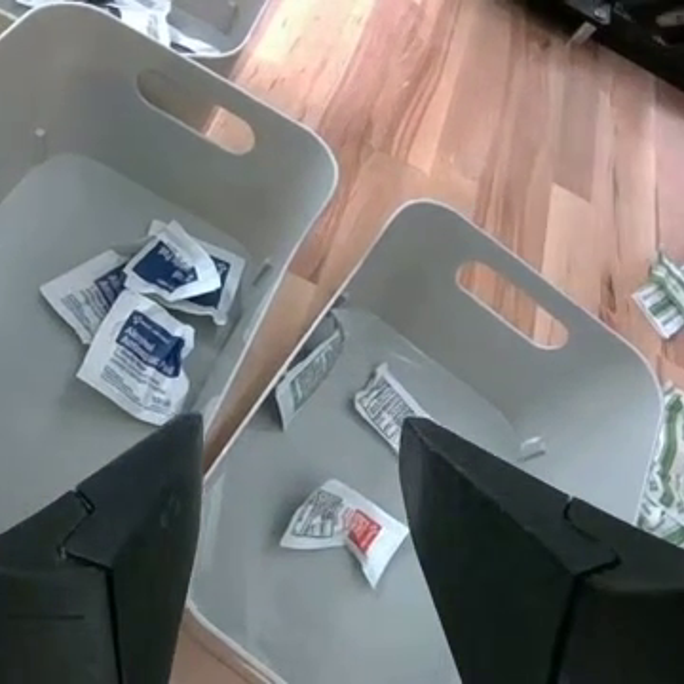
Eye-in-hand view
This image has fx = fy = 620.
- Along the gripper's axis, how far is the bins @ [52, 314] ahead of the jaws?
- About 16.3 cm.
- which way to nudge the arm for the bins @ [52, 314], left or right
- Left.
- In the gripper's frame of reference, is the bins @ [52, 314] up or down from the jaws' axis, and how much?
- 2.4 cm down.
